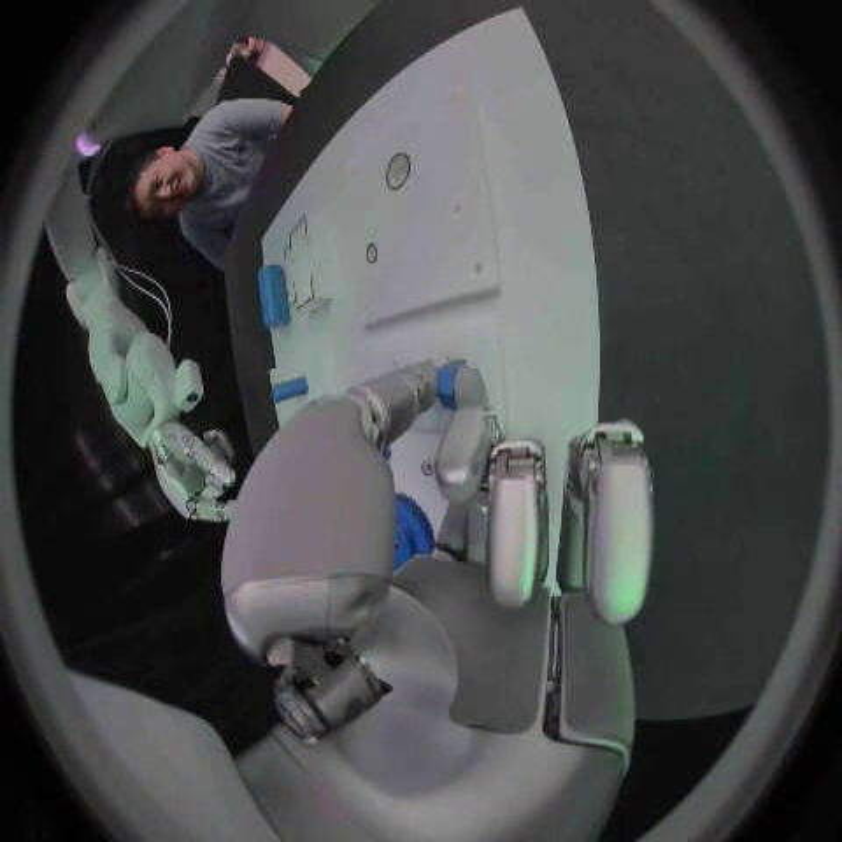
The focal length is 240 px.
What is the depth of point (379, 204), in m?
0.140
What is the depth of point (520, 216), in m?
0.101
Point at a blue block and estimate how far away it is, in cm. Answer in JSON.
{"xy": [271, 279], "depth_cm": 21.6}
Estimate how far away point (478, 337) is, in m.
0.129
